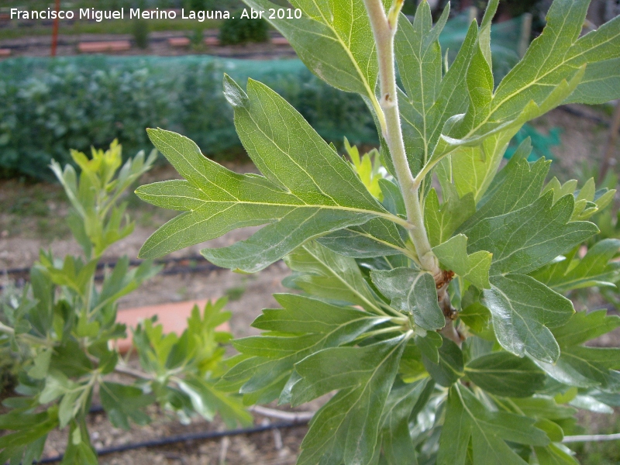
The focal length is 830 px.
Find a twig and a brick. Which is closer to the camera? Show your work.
Twig: at (283, 414), depth: about 138.9 cm
Brick: at (164, 318), depth: about 153.9 cm
Comparison: 138.9 < 153.9
Closer: twig
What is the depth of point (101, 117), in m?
2.195
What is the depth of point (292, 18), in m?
0.717
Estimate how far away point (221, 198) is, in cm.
74.0
